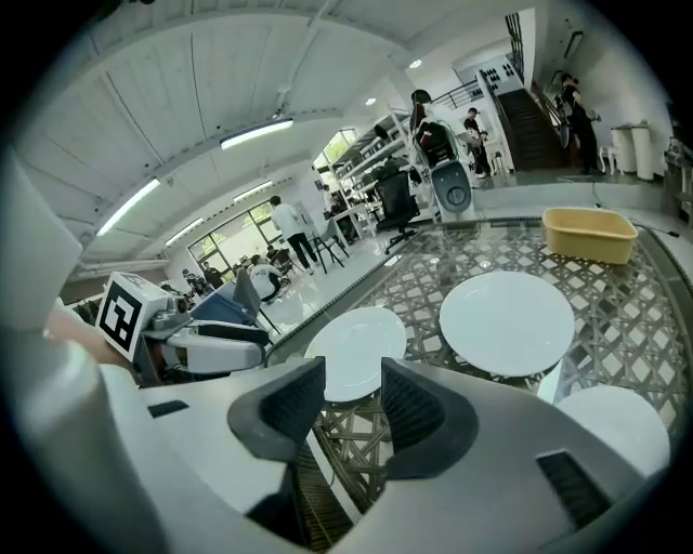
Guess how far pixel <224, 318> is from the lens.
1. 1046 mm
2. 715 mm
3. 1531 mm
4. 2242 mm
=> 1. 1046 mm
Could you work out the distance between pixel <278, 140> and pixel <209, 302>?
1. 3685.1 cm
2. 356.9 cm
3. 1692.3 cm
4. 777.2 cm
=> 2. 356.9 cm
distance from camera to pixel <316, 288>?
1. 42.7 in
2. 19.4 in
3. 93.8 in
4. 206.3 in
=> 3. 93.8 in
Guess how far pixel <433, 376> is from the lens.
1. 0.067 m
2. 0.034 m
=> 1. 0.067 m
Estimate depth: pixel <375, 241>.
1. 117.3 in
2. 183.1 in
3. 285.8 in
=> 1. 117.3 in
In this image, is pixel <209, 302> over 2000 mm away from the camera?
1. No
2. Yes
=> 1. No
